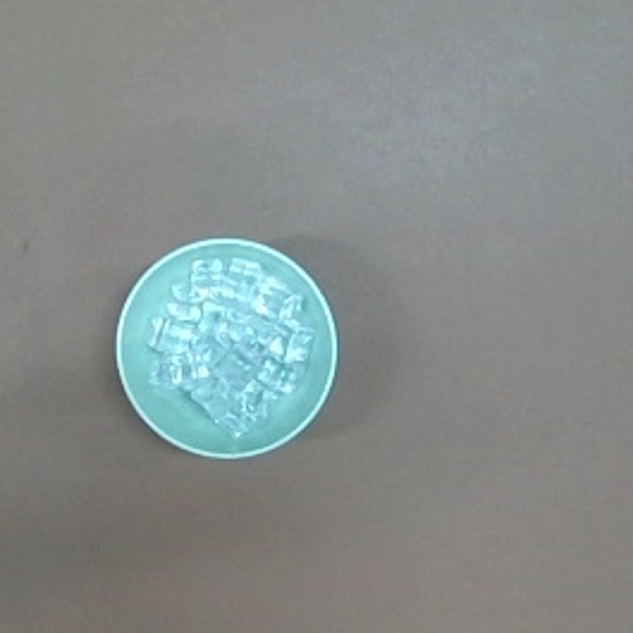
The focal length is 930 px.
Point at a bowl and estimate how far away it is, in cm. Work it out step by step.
Position in the image: (170, 412)
Edge pixels: (118, 348), (337, 348)
Span in the image = 337 - 118 = 219 px
True span ≈ 13.5 cm
Depth = focal length · true span / span in the image = 930 · 13.5 / 219 = 57.3 cm
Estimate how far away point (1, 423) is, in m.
0.623
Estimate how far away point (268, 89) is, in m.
0.575
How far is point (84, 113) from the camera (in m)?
0.578
